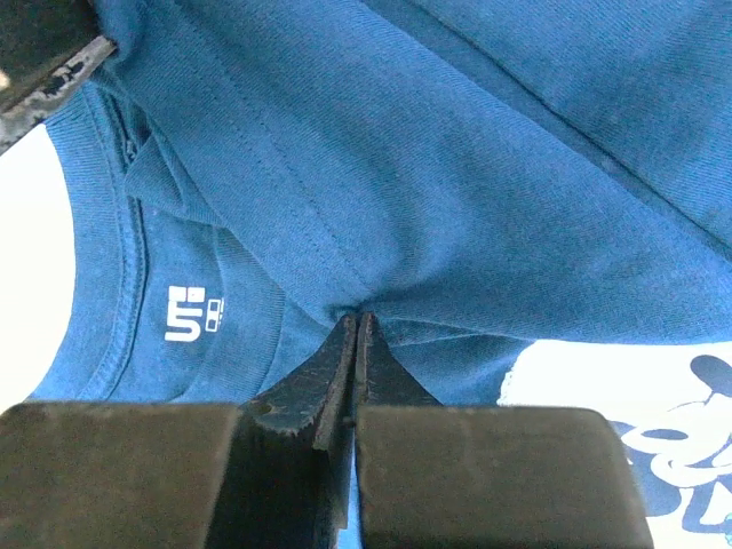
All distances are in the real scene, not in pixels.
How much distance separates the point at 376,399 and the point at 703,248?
9.7cm

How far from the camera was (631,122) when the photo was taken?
0.111 meters

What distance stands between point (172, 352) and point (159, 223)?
4.8 centimetres

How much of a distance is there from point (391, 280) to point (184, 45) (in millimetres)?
86

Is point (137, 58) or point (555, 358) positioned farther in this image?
point (555, 358)

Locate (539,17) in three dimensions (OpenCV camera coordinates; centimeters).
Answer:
(4.0, -6.2, 10.8)

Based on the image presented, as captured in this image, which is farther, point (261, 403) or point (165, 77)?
point (165, 77)

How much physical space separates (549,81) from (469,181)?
0.103 feet

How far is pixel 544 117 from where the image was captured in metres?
0.116

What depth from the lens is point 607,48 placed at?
10.7cm

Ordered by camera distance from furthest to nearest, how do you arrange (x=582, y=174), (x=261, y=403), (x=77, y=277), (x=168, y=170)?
(x=77, y=277), (x=168, y=170), (x=582, y=174), (x=261, y=403)

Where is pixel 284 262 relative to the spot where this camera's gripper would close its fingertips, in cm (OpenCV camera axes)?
(-2.3, -2.1, -1.2)

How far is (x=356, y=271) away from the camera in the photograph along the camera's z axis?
0.436 ft

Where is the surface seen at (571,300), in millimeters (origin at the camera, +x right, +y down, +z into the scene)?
(54, 8, 123)

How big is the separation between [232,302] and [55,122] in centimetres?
7.7

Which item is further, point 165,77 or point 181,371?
point 181,371

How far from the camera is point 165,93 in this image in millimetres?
126

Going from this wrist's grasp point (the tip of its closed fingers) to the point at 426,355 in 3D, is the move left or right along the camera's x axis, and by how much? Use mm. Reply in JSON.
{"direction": "right", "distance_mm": 22}

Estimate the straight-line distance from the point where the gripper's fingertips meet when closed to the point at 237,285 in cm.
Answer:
4.3

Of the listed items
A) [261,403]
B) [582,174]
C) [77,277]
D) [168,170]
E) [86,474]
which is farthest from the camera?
[77,277]

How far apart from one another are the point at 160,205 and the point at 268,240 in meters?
0.038

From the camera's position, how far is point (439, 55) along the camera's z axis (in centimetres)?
11.3

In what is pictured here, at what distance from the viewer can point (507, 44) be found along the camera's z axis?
11.1 centimetres

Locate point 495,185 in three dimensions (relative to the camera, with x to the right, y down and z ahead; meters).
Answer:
(0.031, -0.022, 0.116)

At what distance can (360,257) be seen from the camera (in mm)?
131

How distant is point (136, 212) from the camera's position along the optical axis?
0.474 ft

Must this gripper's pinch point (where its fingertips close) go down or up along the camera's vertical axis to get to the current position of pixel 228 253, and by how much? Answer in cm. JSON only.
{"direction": "up", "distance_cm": 2.5}
